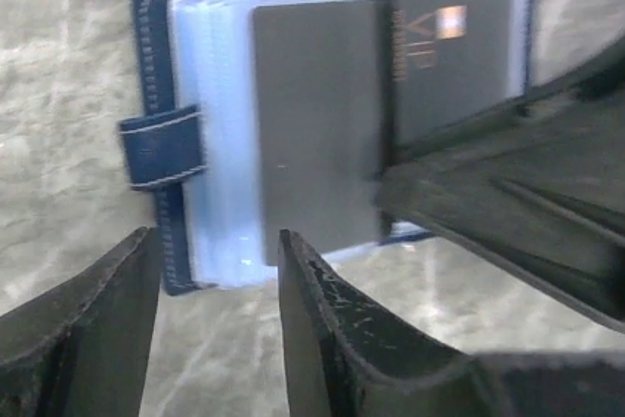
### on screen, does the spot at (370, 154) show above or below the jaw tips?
The spot at (370, 154) appears above the jaw tips in the photo.

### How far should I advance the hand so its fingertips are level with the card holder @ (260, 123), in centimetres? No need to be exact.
It's 5 cm.

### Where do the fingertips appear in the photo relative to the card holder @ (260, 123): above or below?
The fingertips appear below the card holder @ (260, 123) in the photo.

